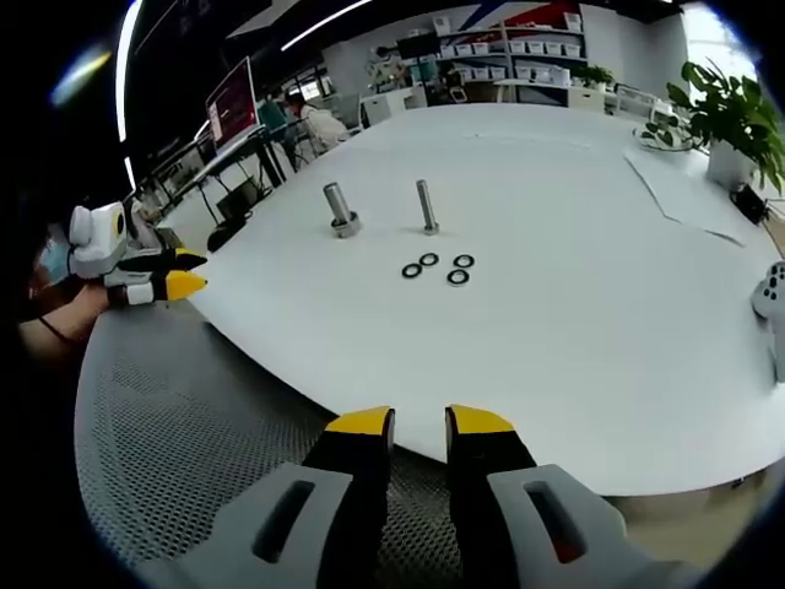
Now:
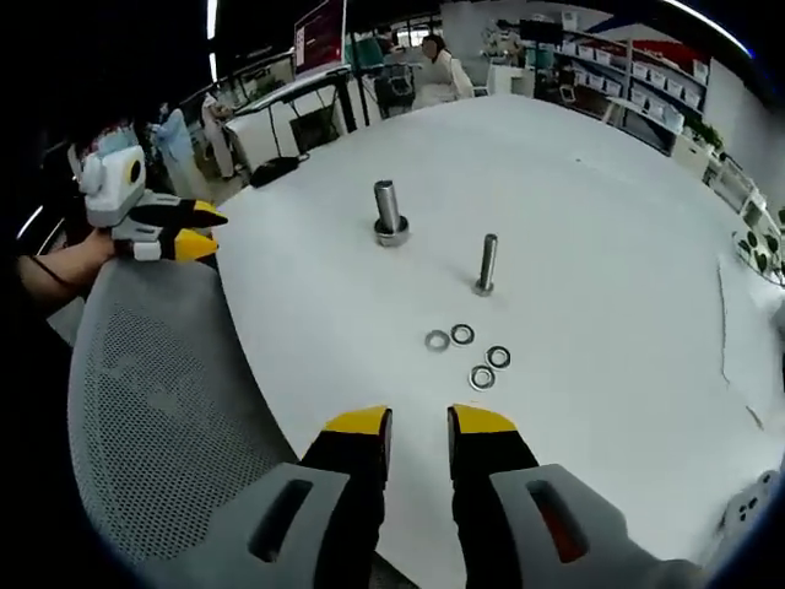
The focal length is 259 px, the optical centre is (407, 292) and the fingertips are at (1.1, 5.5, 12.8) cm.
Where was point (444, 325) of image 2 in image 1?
[412, 260]
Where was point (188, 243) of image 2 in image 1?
[179, 281]
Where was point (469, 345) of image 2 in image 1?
[437, 263]
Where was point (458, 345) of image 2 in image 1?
[428, 267]
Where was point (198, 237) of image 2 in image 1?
[187, 274]
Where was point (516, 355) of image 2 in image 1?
[477, 255]
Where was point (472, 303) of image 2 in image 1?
[427, 240]
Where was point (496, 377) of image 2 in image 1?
[468, 273]
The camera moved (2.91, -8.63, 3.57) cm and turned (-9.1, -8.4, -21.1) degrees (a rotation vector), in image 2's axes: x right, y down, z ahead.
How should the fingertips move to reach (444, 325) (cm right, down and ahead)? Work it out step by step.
Same point in image 1: (412, 260)
Lens distortion: small
Corrected for the turn = (412, 260) rotated by (9.1, 8.4, 21.1) degrees = (470, 228)
Parallax in y = 228 - 325 = -97 px
Pixels from centre = 228 - 292 = -64 px
Depth = (focal length * move down - pixels from centre * move ahead) / parallax = (259 * (-8.63) - (-64) * 3.57) / (-97) = (-2235.17 - (-228.48)) / (-97) = -2006.69 / (-97) = 20.7 cm
Right of the camera = (x - centre x) * depth / focal length = (444 - 407) * 20.7 / 259 = 3.0 cm
Down from the camera = (y - centre y) * depth / focal length = (325 - 292) * 20.7 / 259 = 2.6 cm
Offset = (right, down, depth) - fingertips = (3.0, 2.6, 20.7) - (1.1, 5.5, 12.8) = (1.9, -2.9, 7.9) cm
Is that point where the fingertips would close? no
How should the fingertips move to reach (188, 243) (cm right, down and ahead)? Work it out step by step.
Same point in image 1: (179, 281)
Lens distortion: too large to triangulate
Estimated depth ~ 18.1 cm
Right of the camera ~ -21.5 cm
Down from the camera ~ -4.8 cm
Offset = (right, down, depth) - fingertips = (-21.5, -4.8, 18.1) - (1.1, 5.5, 12.8) = (-22.6, -10.3, 5.3) cm
Is that point where the fingertips would close? no
